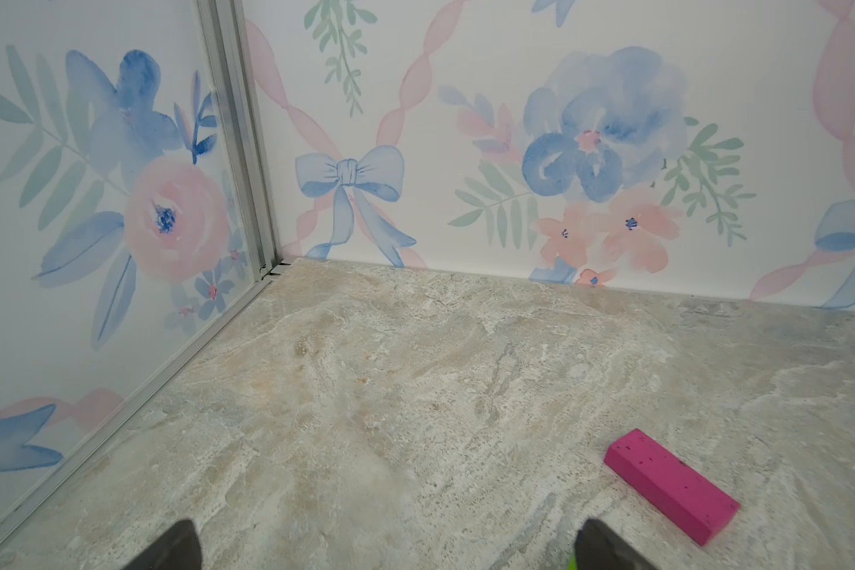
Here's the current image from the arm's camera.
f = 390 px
Input: What does the magenta brick measure across, in mm? Reply in plain English.
Output: 31 millimetres wide.
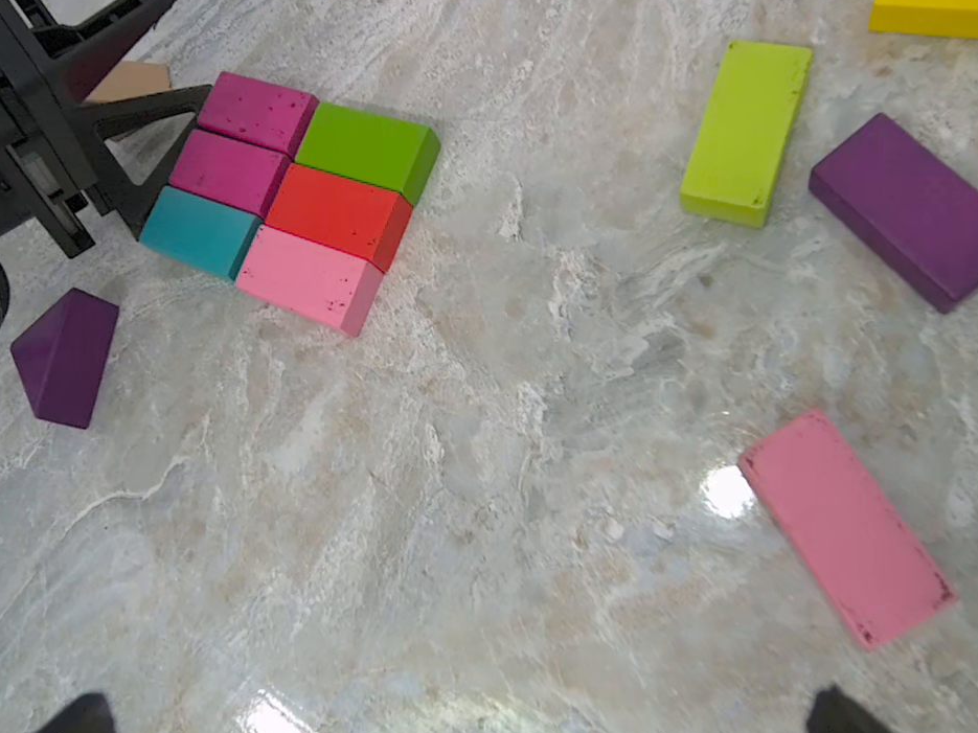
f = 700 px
Input: What does the pink brick measure across, in mm? Reply in plain English.
Output: 30 millimetres wide.
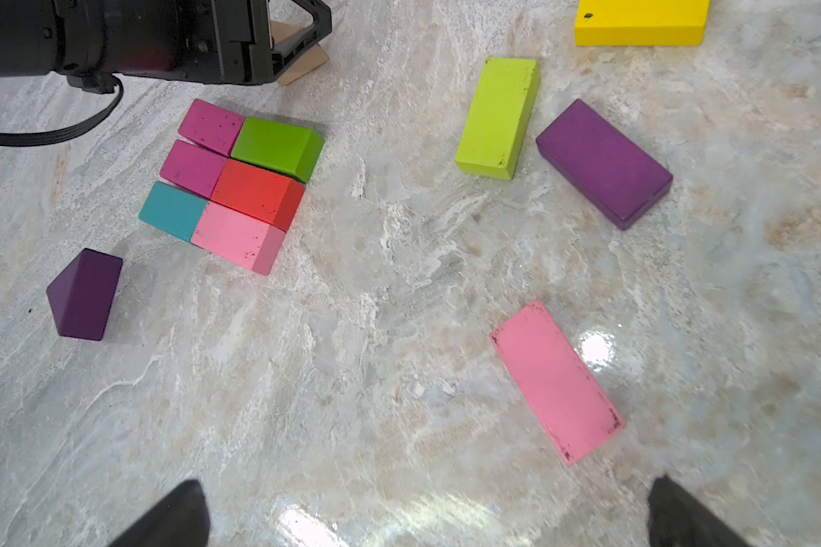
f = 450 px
Input: What does the loose pink brick measure across, in mm? Reply in plain English.
Output: 29 millimetres wide.
